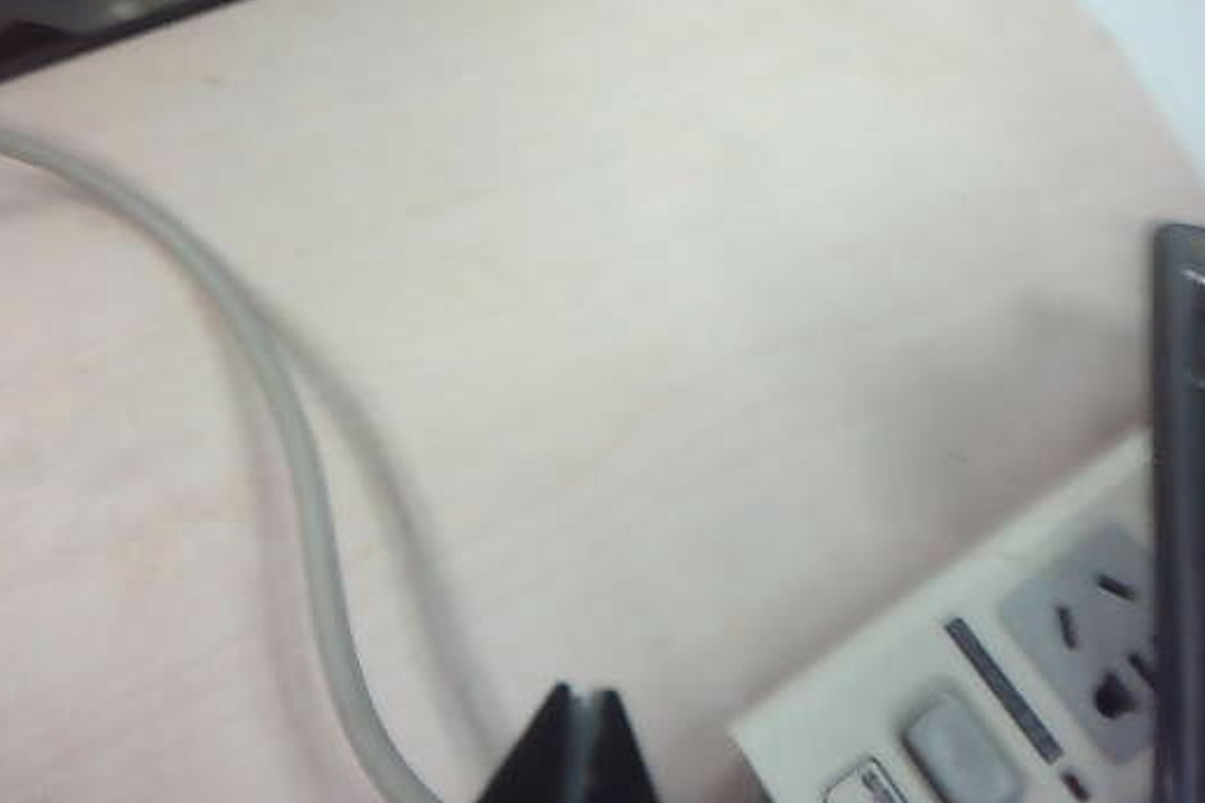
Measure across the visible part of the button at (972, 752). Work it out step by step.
Real span: about 1.5 cm
Endpoints: (930, 784), (995, 735)
Apparent span = sqrt((995 - 930)^2 + (784 - 735)^2) = 81 px
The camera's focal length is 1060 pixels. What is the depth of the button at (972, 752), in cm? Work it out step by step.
Depth = focal length * real span / apparent span = 1060 * 1.5 / 81 = 19.6 cm
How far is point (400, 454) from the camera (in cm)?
25.9
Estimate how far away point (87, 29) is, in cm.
32.5
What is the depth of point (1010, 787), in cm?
19.1
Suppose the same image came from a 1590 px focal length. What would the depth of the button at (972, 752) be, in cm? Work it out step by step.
Depth = focal length * real span / apparent span = 1590 * 1.5 / 81 = 29.4 cm
